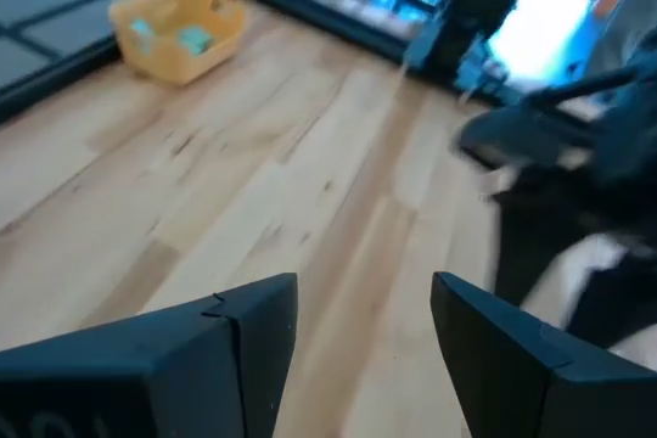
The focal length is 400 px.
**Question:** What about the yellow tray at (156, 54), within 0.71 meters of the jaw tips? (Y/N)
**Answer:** Y

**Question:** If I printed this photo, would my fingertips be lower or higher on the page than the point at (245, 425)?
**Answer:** higher

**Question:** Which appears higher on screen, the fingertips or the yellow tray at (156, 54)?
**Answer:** the yellow tray at (156, 54)

